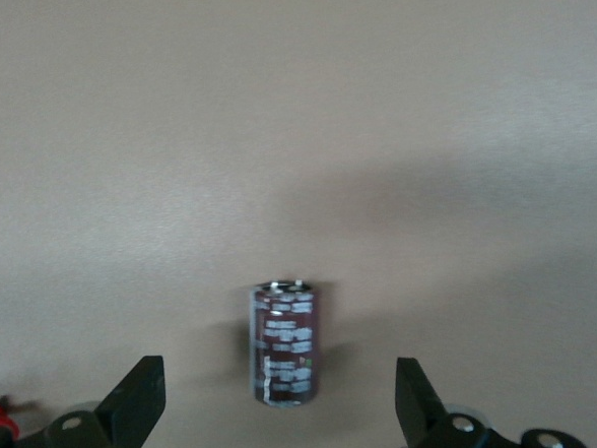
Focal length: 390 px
Calculate the distance from point (x=59, y=143) to the electrolytic capacitor at pixel (x=286, y=343).
1. 5.7 inches 2. 3.0 inches
Answer:
1
Calculate the distance from point (x=159, y=376) to point (x=440, y=250).
1. 7.2 inches 2. 14.9 inches 3. 5.1 inches 4. 10.4 inches
Answer:
3
Calculate the distance from point (x=325, y=12) to point (x=280, y=128).
1. 1.1 inches 2. 0.5 inches 3. 2.2 inches
Answer:
3
Calculate the distance from point (x=236, y=267) to point (x=549, y=389).
1. 6.1 inches 2. 4.1 inches
Answer:
1
